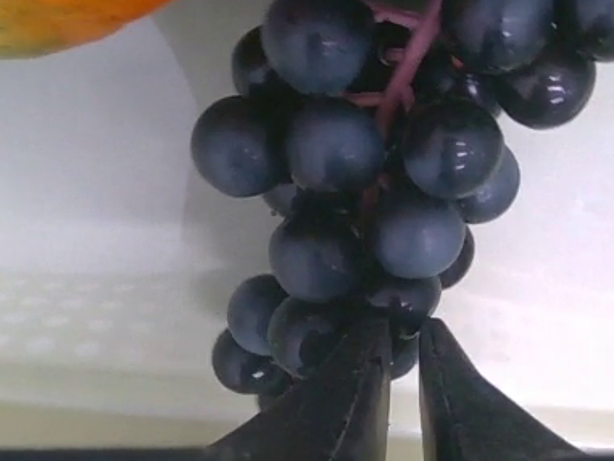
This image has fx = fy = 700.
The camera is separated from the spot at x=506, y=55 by 10.6 cm.
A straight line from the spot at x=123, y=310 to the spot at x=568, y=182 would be 12.0 cm long.
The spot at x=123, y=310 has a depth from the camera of 19.5 cm.
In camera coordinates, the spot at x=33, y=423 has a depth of 20.1 cm.
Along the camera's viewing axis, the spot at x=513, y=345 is 18.7 cm out.
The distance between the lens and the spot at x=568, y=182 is 15.8 cm.
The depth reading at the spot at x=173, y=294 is 19.0 cm.
